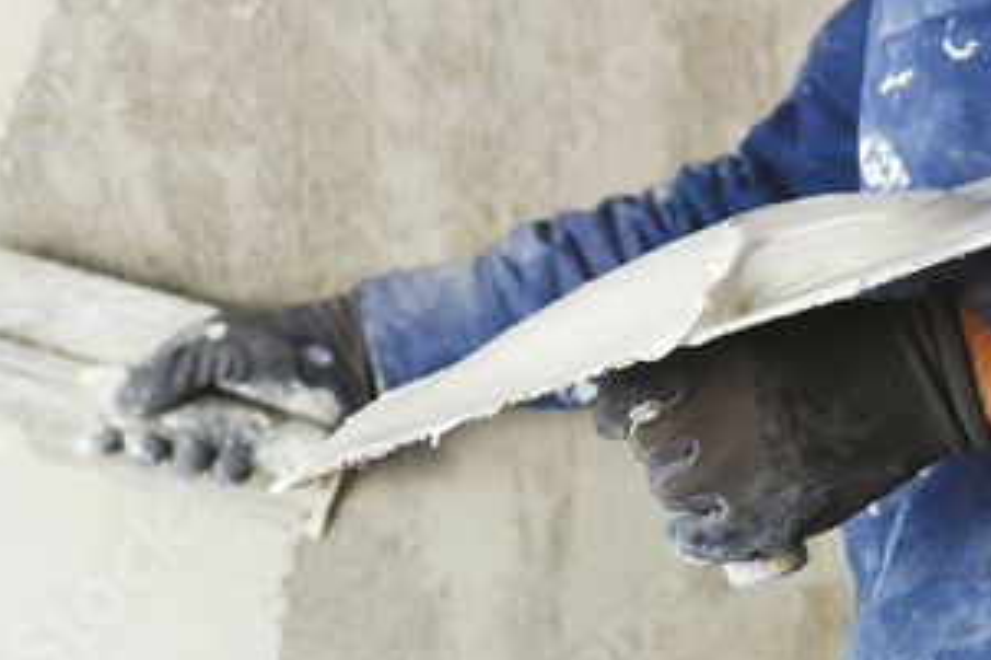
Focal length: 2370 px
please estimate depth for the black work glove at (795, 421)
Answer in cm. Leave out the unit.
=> 94.3
